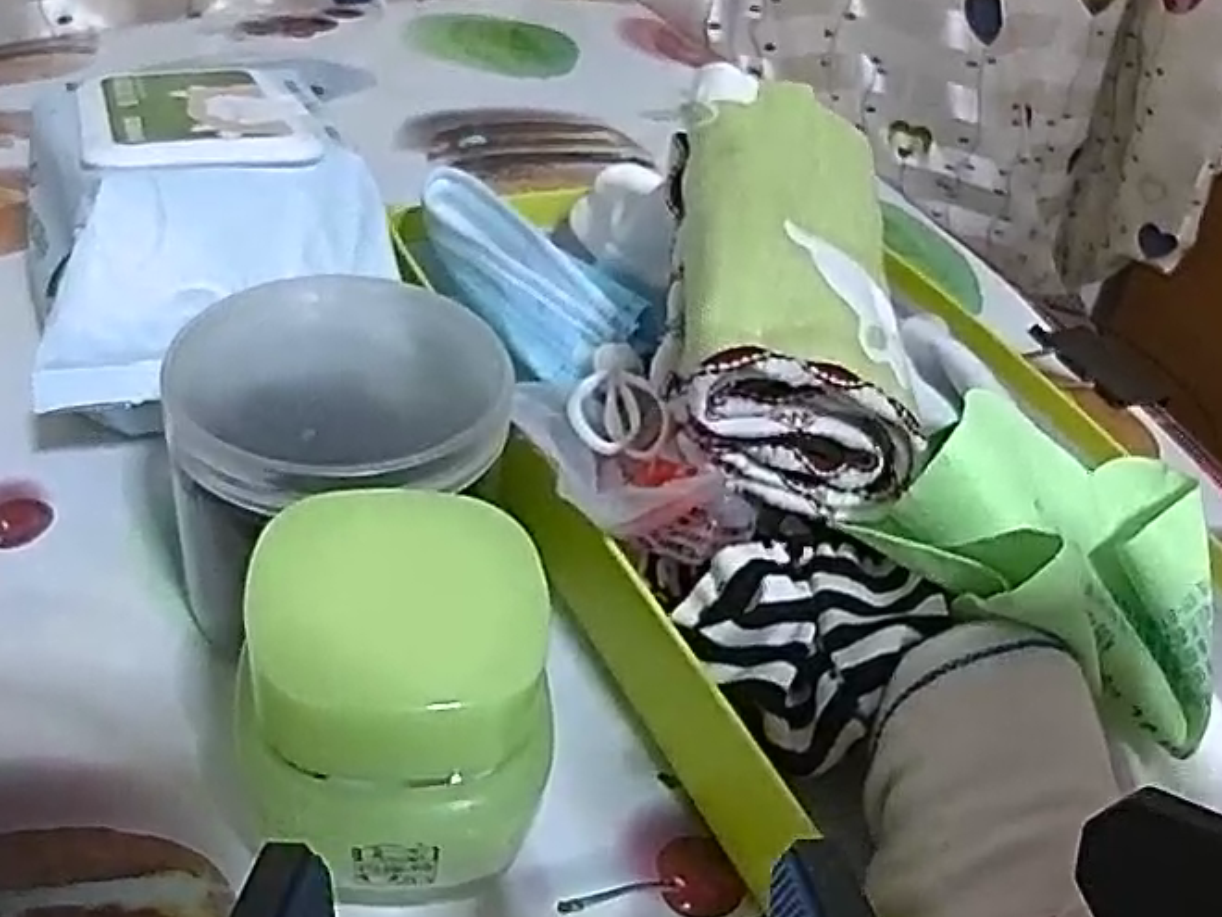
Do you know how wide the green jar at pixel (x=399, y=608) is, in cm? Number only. 4.6
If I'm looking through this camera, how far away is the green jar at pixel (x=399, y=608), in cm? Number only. 17.1
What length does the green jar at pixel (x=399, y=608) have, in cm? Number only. 7.0
